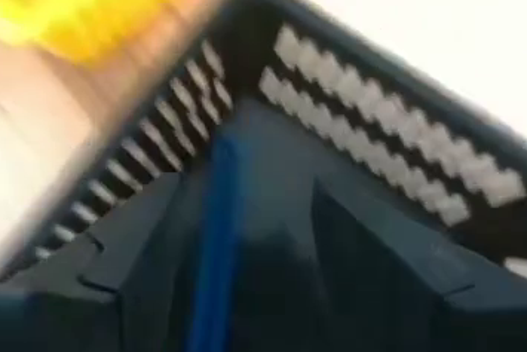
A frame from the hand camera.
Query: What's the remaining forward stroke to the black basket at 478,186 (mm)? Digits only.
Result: 23
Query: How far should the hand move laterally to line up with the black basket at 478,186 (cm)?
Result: right by 6.5
